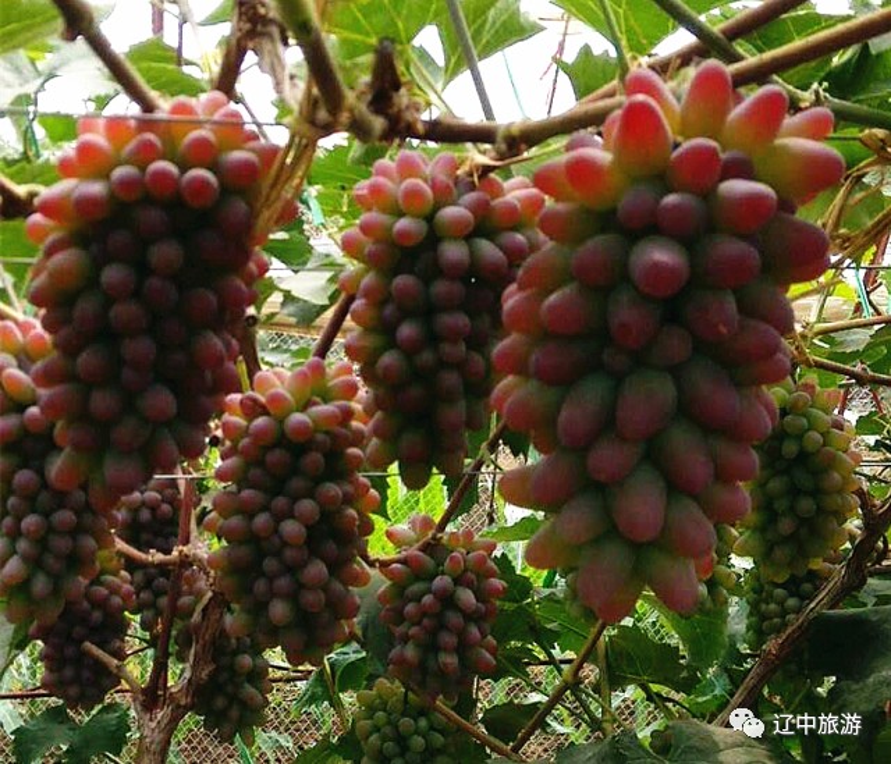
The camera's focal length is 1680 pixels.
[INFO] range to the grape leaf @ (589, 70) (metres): 1.14
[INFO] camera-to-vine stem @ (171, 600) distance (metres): 1.28
